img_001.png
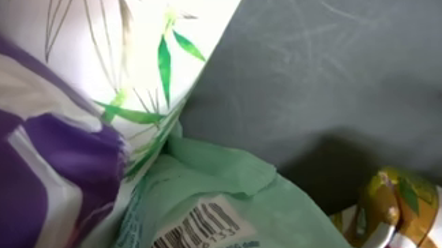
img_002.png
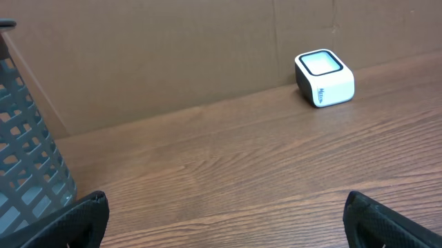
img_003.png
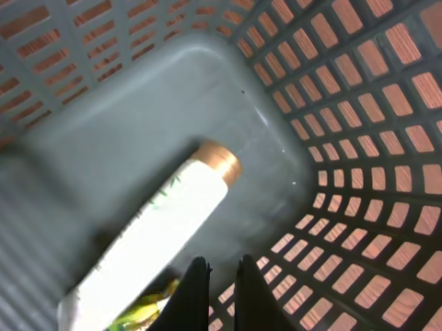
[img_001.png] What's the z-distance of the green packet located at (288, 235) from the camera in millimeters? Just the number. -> 83
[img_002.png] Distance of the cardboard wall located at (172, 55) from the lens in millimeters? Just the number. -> 568
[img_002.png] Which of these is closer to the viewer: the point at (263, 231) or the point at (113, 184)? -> point at (263, 231)
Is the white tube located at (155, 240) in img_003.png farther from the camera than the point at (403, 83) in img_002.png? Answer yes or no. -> No
